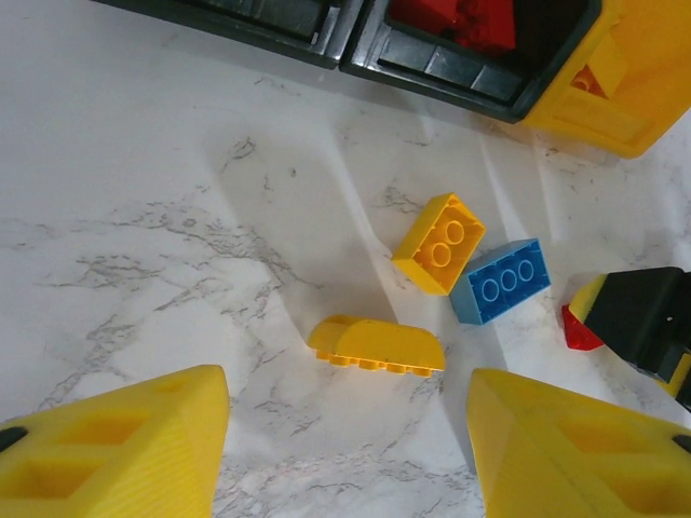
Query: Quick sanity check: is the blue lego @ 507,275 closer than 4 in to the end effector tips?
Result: no
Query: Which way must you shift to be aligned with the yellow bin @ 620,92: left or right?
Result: right
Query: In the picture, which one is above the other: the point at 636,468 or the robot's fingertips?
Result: the robot's fingertips
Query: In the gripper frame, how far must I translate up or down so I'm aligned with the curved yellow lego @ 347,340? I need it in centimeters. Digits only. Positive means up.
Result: -5.3
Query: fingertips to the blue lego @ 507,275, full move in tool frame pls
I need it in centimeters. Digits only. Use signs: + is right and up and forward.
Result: 9.5, -6.3, 15.0
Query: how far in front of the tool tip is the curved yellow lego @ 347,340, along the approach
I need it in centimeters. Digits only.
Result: 7.9
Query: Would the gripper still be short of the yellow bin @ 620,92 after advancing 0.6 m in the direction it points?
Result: no
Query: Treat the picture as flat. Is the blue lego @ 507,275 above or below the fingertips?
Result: above
